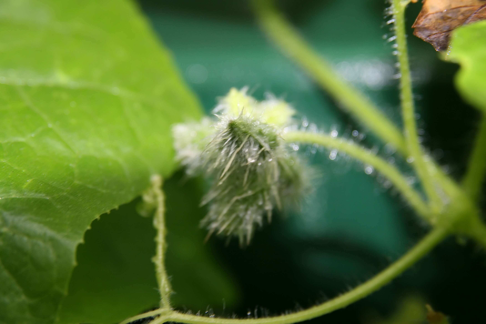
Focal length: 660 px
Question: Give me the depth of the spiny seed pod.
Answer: About 3.2 in.

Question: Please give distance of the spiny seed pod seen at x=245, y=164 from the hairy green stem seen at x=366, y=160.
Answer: About 0.7 in.

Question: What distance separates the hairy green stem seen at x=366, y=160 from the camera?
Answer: About 3.5 in.

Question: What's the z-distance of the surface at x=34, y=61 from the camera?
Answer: About 3.6 in.

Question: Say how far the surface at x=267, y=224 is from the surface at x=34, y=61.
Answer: About 1.9 in.

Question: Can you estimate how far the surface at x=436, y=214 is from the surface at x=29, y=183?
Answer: About 2.1 in.

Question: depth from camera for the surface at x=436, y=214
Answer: About 3.6 in.

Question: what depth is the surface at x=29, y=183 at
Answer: About 3.0 in.

